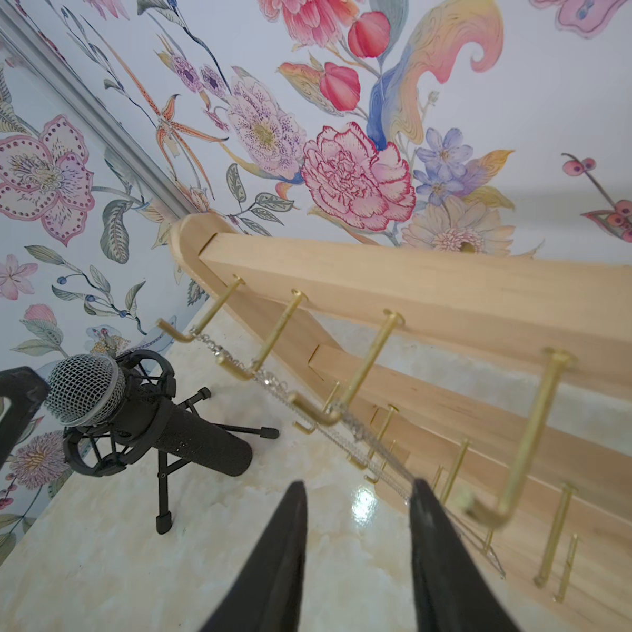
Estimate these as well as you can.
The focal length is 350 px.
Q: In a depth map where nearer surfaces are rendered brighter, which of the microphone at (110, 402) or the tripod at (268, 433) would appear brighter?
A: the microphone
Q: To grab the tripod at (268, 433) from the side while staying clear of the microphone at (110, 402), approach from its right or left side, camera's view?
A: right
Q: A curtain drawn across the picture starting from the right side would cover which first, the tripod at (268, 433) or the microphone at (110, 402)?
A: the tripod
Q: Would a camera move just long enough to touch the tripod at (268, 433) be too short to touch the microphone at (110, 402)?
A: no
